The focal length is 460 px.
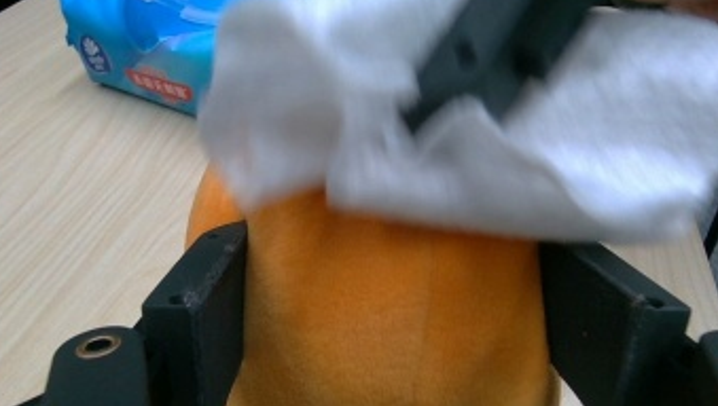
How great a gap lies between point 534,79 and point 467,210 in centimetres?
2.3

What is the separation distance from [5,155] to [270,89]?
12.24 inches

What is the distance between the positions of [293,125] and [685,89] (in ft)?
0.198

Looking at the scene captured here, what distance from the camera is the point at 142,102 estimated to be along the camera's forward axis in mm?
326

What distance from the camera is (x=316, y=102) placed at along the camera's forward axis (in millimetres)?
70

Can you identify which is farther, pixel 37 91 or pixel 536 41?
pixel 37 91

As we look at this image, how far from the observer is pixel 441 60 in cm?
6.6

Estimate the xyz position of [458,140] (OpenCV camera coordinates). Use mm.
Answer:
(15, -9, 70)

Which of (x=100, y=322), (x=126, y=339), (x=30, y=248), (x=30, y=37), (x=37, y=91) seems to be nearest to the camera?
(x=126, y=339)

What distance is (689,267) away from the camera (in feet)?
0.671

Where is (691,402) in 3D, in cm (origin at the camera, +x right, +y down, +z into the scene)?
(4.4, 2.6, 6.0)

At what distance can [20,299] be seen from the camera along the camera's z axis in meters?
0.211

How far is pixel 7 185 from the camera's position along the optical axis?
0.272 m

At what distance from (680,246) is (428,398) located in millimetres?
195

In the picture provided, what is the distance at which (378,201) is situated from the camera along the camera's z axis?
75mm

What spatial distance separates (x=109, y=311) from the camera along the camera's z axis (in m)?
0.204

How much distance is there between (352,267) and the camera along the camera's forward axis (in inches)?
3.13

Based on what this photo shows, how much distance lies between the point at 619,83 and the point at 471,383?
0.054 metres

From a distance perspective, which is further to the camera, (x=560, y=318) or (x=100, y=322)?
(x=100, y=322)

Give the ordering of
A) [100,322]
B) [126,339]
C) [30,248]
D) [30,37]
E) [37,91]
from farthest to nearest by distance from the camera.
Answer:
[30,37] → [37,91] → [30,248] → [100,322] → [126,339]

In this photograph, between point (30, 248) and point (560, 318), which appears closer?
point (560, 318)

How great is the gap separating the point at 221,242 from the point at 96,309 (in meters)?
0.160

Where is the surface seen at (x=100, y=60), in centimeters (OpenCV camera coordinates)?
(-17.7, -9.8, 31.4)
